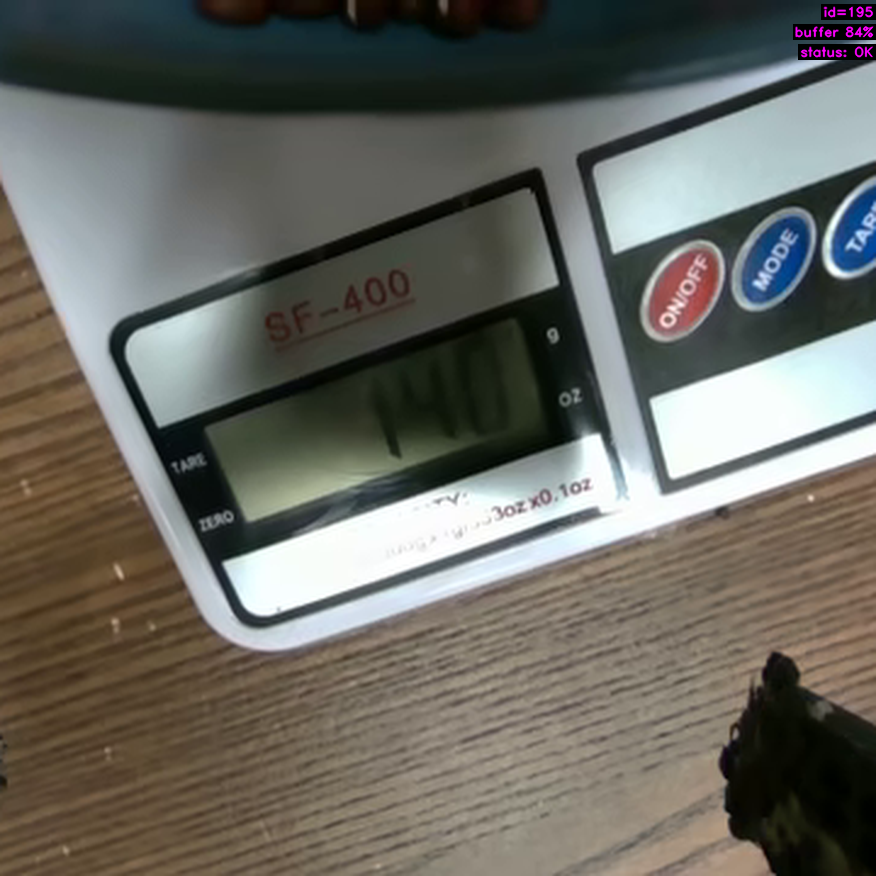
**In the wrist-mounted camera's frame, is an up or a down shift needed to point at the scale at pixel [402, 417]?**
Up.

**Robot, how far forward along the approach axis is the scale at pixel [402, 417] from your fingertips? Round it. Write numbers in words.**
Four centimetres.

